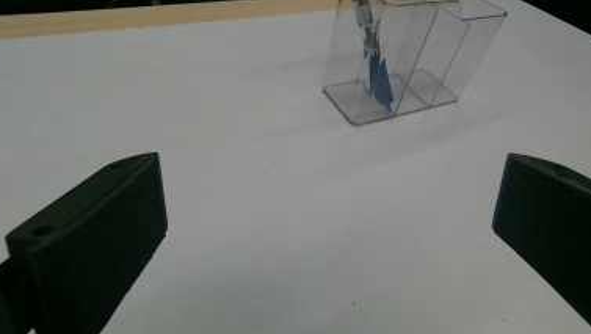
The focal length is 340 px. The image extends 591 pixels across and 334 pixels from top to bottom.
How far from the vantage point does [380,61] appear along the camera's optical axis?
0.794ft

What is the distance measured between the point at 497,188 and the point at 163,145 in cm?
24.9

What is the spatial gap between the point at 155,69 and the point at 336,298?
9.83 inches

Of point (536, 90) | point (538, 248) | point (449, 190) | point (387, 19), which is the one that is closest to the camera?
point (538, 248)

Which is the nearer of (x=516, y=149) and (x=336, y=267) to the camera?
(x=336, y=267)

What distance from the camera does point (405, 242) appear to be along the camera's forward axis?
0.693 feet

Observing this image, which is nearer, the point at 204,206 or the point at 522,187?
the point at 522,187

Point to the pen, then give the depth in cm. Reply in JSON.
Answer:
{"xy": [370, 47], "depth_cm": 23.2}

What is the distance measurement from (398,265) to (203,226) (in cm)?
11.9

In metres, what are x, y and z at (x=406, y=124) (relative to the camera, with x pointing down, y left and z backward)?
(-0.037, -0.097, -0.291)

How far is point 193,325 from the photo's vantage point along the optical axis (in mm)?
168

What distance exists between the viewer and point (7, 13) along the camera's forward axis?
151.1cm

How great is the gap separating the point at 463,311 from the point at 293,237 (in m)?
0.103

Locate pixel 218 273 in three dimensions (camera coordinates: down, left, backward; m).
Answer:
(0.058, 0.042, -0.187)

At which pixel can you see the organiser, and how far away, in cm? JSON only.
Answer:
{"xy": [414, 50], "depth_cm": 24.6}

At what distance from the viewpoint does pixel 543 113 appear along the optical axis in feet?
1.067

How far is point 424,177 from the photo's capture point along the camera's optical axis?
250 millimetres

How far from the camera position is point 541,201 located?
0.081 meters

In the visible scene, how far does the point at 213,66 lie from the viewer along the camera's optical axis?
32.0cm
